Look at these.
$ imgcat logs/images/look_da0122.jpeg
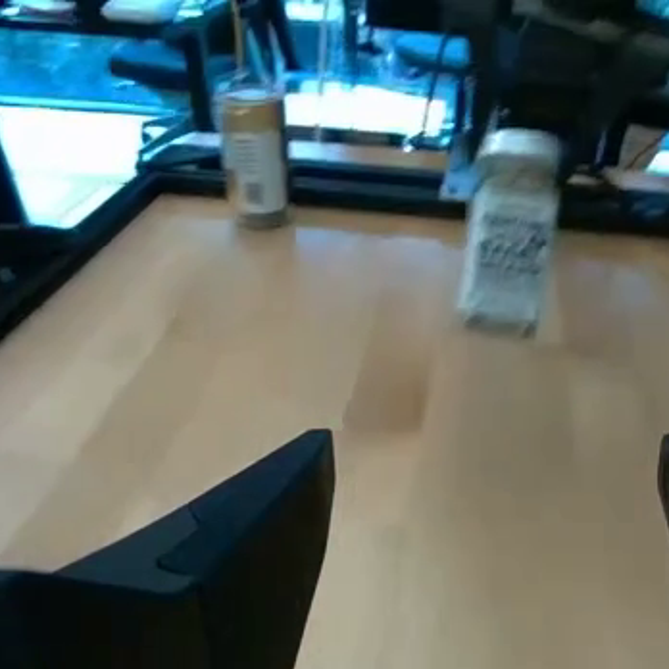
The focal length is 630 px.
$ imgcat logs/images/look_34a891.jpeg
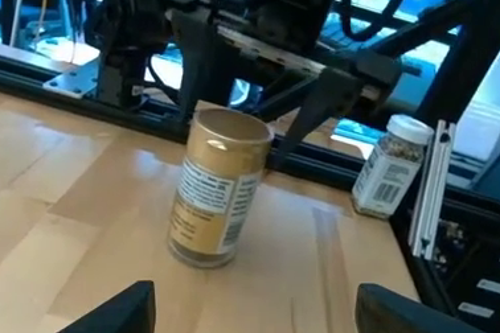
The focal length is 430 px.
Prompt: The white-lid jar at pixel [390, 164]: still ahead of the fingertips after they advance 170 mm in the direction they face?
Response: yes

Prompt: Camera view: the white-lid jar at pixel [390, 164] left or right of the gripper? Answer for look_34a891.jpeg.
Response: I'm going with right.

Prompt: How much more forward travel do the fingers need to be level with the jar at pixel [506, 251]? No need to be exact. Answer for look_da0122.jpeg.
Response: Estimated 216 mm.

